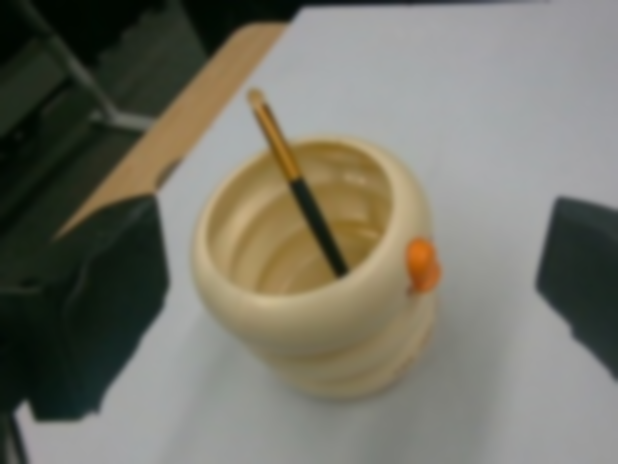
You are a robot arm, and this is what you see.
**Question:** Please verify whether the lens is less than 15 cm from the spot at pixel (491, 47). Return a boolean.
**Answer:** False

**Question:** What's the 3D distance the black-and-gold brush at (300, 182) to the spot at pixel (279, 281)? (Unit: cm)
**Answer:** As the crow flies, the black-and-gold brush at (300, 182) to the spot at pixel (279, 281) is 8.4 cm.

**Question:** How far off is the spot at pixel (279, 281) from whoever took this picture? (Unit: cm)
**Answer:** In camera coordinates, the spot at pixel (279, 281) has a depth of 25.4 cm.

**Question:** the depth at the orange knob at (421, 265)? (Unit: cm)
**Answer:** Relative to the camera, the orange knob at (421, 265) sits at a depth of 14.9 cm.

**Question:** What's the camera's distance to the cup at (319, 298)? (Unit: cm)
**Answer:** The estimated depth of the cup at (319, 298) from the camera is 14.5 cm.

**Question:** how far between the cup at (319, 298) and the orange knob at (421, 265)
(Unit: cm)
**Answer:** As the crow flies, the cup at (319, 298) to the orange knob at (421, 265) is 3.9 cm.

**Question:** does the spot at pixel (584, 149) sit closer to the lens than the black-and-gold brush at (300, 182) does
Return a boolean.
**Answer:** False

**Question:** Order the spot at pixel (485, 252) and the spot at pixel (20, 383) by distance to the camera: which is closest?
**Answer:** Of the spot at pixel (485, 252) and the spot at pixel (20, 383), the camera is closer to the spot at pixel (20, 383).

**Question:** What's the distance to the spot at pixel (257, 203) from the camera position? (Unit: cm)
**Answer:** The scene depth at the spot at pixel (257, 203) is 21.5 cm.

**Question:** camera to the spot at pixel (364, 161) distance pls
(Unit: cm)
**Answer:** Measured from the camera, the spot at pixel (364, 161) is 19.1 cm away.

